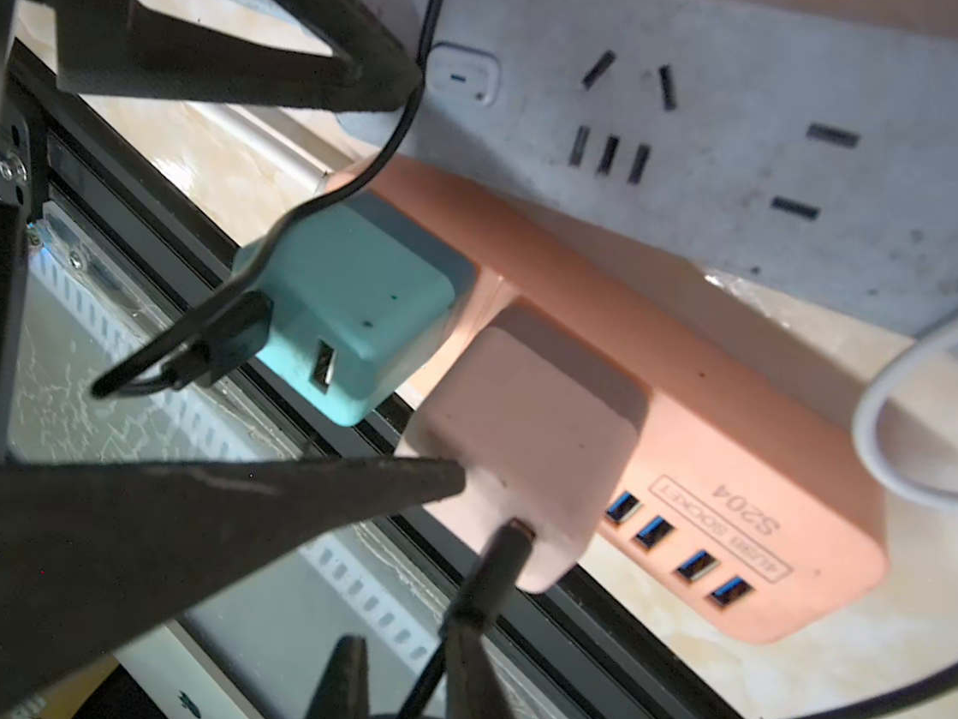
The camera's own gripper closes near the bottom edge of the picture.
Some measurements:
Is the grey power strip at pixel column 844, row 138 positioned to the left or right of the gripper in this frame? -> right
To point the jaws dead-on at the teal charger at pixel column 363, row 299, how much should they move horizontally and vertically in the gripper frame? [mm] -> 10 left, 40 up
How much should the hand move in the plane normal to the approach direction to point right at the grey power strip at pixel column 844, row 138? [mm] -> 76 right, 73 up
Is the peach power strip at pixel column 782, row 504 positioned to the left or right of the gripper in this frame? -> right
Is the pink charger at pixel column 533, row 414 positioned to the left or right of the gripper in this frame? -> right
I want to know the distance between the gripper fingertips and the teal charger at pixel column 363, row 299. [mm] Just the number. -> 67
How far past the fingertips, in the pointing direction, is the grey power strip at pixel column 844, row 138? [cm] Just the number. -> 4.3
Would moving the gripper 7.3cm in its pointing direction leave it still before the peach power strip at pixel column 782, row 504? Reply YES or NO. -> NO
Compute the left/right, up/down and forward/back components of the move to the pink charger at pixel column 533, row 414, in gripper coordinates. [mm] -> 26 right, 23 up, 38 forward
